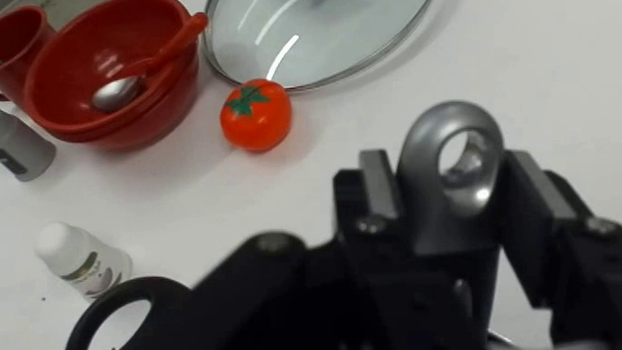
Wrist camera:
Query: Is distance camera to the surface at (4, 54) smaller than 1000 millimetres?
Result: yes
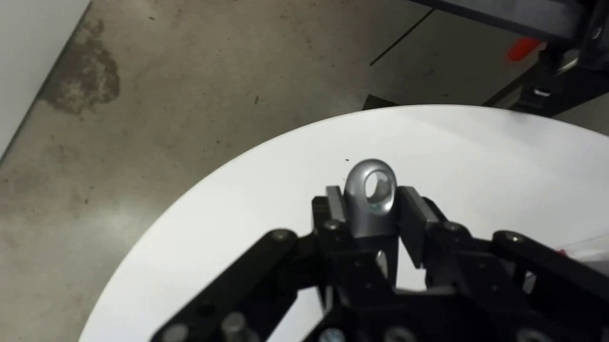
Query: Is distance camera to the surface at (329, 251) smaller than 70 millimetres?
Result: no
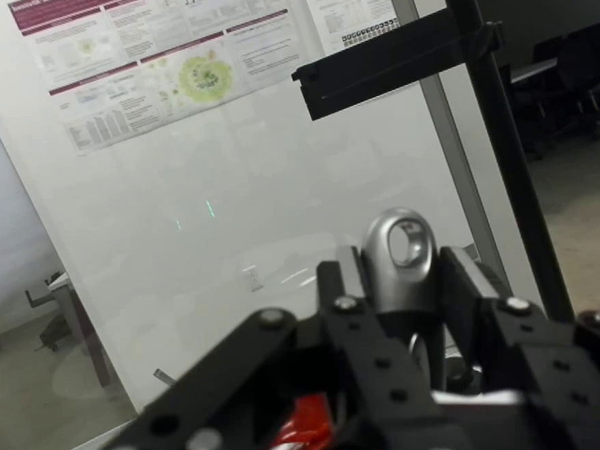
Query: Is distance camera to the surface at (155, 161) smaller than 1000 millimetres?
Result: no
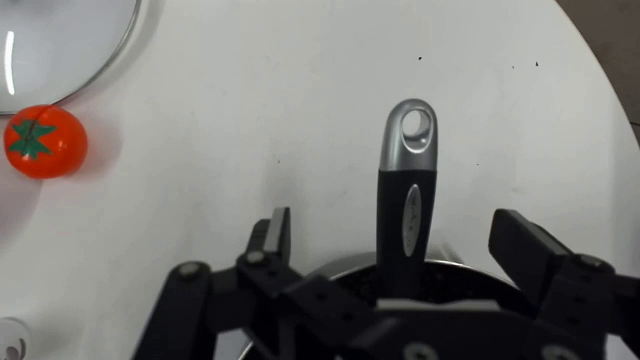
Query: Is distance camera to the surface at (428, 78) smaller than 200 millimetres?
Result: no
